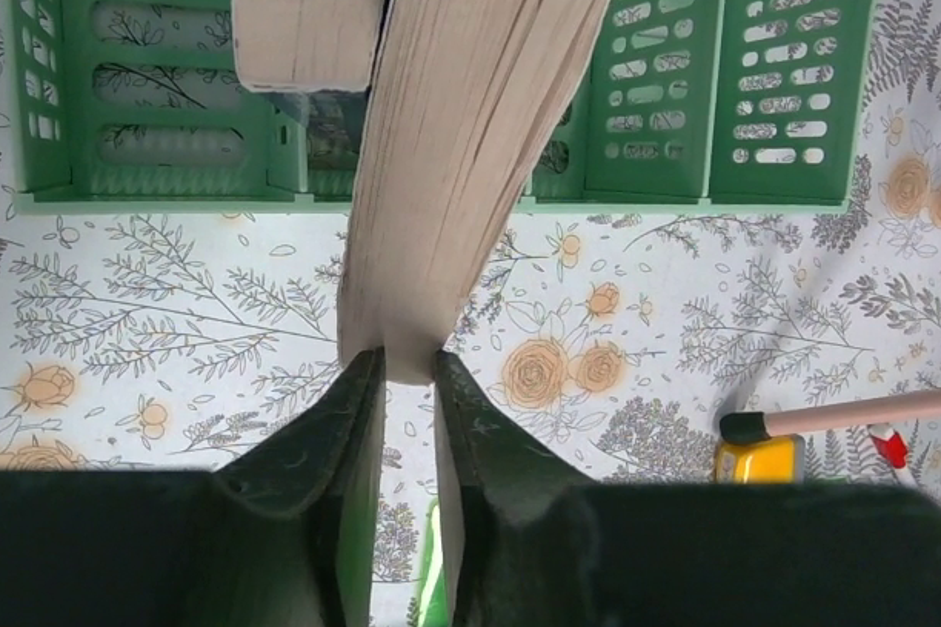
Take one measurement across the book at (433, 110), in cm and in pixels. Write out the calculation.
Actual size ≈ 3.0 cm
Edges: (372, 87), (540, 152)
Size in the image = sqrt((540 - 372)^2 + (152 - 87)^2) = 180 px
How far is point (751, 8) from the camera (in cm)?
32.7
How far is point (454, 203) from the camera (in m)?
0.114
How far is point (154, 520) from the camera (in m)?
0.032
